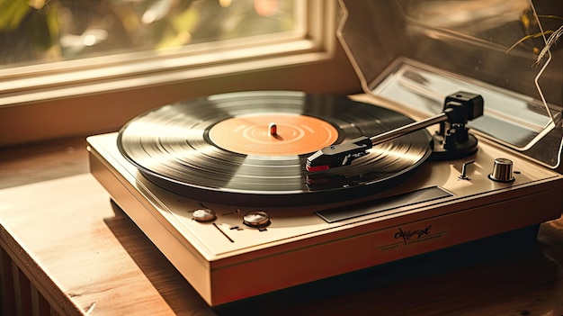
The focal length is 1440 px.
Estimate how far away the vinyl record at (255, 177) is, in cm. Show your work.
Edges: (117, 146), (433, 146)
Actual span ≈ 28.9 cm
Apparent span = 433 − 117 = 316 px
Distance = focal length × actual span / apparent span = 1440 × 28.9 / 316 = 131.7 cm
